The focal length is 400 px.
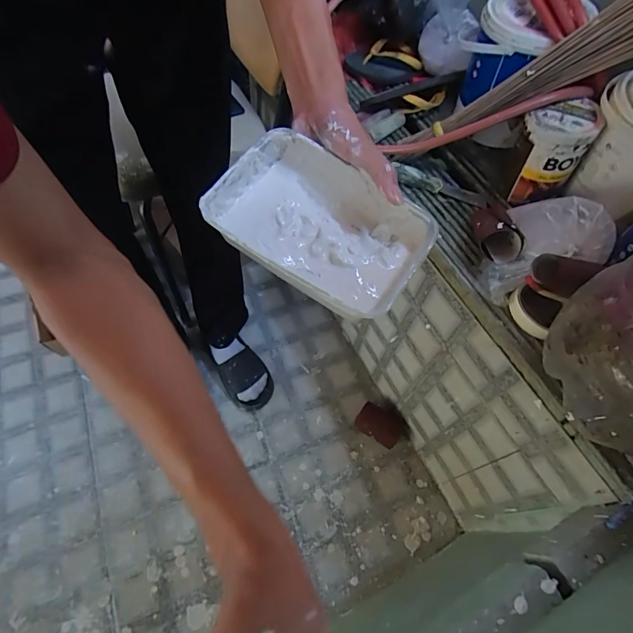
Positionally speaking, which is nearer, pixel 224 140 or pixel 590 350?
pixel 590 350

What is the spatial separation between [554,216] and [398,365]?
0.453 m

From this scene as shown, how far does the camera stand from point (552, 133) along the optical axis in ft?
1.903

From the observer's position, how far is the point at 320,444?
1003mm

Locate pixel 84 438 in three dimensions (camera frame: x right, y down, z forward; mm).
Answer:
(-568, 300, 969)

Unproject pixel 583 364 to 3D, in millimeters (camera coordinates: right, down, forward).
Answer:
(286, 52, 424)

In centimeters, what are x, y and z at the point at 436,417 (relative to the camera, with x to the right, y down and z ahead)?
(25.5, 21.4, 83.7)

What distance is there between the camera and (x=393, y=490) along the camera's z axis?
955mm

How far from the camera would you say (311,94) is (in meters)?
0.346

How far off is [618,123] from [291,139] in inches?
19.82

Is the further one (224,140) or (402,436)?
(402,436)

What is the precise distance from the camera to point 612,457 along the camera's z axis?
493mm

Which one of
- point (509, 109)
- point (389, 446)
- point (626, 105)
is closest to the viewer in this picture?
point (626, 105)

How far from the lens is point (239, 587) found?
0.221m

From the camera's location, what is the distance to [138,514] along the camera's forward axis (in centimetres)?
89.9

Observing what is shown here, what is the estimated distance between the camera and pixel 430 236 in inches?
12.78

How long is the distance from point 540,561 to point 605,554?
72 mm

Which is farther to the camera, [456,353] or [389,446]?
[389,446]

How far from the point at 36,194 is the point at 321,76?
0.790 feet

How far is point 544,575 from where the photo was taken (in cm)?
43.8

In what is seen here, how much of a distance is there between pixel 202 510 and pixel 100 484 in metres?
0.847

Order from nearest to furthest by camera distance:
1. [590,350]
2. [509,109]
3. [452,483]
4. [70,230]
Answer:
[70,230] → [590,350] → [509,109] → [452,483]

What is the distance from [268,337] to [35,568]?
2.362 ft
